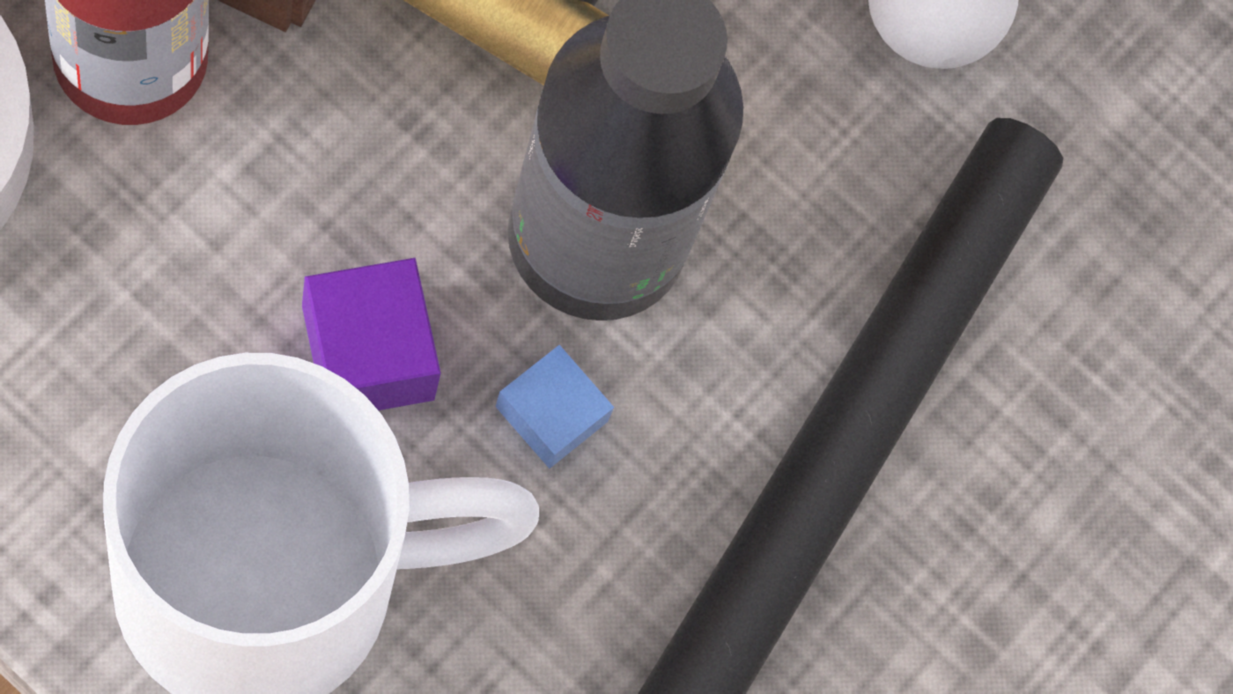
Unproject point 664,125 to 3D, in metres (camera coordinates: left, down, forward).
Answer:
(-0.012, -0.055, 0.773)

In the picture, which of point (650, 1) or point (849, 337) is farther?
point (849, 337)

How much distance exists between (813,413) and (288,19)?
0.189m

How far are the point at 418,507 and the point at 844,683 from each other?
14.7cm

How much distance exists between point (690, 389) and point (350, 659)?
132mm

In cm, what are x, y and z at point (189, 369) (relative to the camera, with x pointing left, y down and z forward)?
(10.6, 0.6, 77.3)

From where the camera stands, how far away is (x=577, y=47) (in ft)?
2.594

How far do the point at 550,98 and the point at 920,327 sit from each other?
0.139 metres

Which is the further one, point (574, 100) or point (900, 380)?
point (900, 380)

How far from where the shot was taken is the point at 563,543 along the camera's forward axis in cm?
86.1

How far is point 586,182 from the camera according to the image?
2.602 ft

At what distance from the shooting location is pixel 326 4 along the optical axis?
90.3 centimetres

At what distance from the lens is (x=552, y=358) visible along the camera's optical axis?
86.3 centimetres

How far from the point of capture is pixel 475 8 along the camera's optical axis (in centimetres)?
88.4

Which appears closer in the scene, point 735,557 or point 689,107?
point 689,107

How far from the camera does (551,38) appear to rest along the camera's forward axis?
2.891ft

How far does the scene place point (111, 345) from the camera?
33.95 inches
